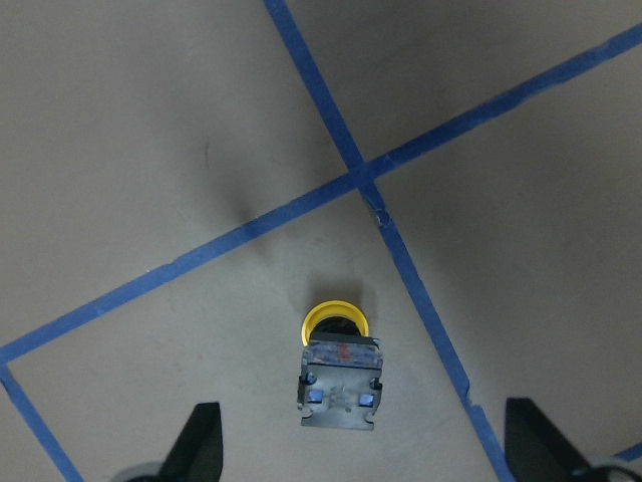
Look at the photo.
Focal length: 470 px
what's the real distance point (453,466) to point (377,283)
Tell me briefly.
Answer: Roughly 0.131 metres.
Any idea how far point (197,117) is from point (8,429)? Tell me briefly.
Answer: Just about 0.223 metres.
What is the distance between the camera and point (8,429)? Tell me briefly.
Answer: Around 0.284 metres.
